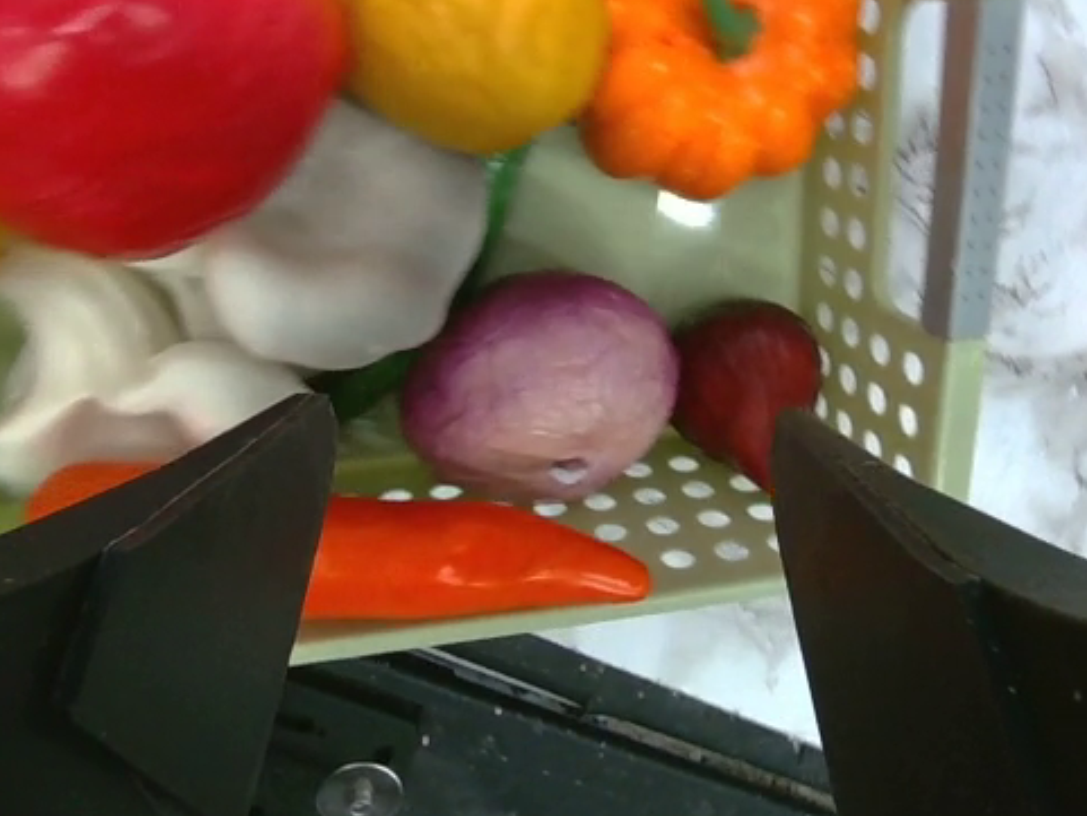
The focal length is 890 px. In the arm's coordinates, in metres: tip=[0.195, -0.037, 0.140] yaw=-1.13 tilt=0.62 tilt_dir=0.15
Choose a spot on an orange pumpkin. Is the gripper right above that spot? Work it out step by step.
Orange pumpkin: at (724, 23)
Going straight down, the gripper lands at: (496, 311)
Error right in the image: about 0.050 m
Error up in the image: about 0.067 m
Image right, in the arm's axes = (cos(yaw), sin(yaw)) = (cos(-1.13), sin(-1.13)) = (0.427, -0.904)
Image up, in the arm's axes = (-sin(yaw), cos(yaw)) = (0.904, 0.427)
Move = error right * image right + error up * image up = 0.050 * (0.427, -0.904) + 0.067 * (0.904, 0.427) = (0.082, -0.017) m
New position = tip + move = (0.195, -0.037) + (0.082, -0.017) = (0.277, -0.054) m
Distance to move = sqrt(0.082^2 + (-0.017)^2) = 0.084 m
Lined up (within 0.02 m)? 0.084 >= 0.02, so no
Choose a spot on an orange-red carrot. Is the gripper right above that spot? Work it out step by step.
Orange-red carrot: at (444, 557)
Going straight down, the gripper lands at: (496, 311)
Error right in the image: about -0.017 m
Error up in the image: about -0.048 m
Image right, in the arm's axes = (cos(yaw), sin(yaw)) = (cos(-1.13), sin(-1.13)) = (0.427, -0.904)
Image up, in the arm's axes = (-sin(yaw), cos(yaw)) = (0.904, 0.427)
Move = error right * image right + error up * image up = -0.017 * (0.427, -0.904) + (-0.048) * (0.904, 0.427) = (-0.051, -0.005) m
New position = tip + move = (0.195, -0.037) + (-0.051, -0.005) = (0.144, -0.042) m
Distance to move = sqrt((-0.051)^2 + (-0.005)^2) = 0.051 m
Lined up (within 0.02 m)? 0.051 >= 0.02, so no
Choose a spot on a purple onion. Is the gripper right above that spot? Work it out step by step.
Purple onion: at (543, 383)
Going straight down, the gripper lands at: (496, 311)
Error right in the image: about 0.009 m
Error up in the image: about -0.015 m
Image right, in the arm's axes = (cos(yaw), sin(yaw)) = (cos(-1.13), sin(-1.13)) = (0.427, -0.904)
Image up, in the arm's axes = (-sin(yaw), cos(yaw)) = (0.904, 0.427)
Move = error right * image right + error up * image up = 0.009 * (0.427, -0.904) + (-0.015) * (0.904, 0.427) = (-0.010, -0.015) m
New position = tip + move = (0.195, -0.037) + (-0.010, -0.015) = (0.185, -0.052) m
Distance to move = sqrt((-0.010)^2 + (-0.015)^2) = 0.018 m
Lined up (within 0.02 m)? 0.018 < 0.02, so yes
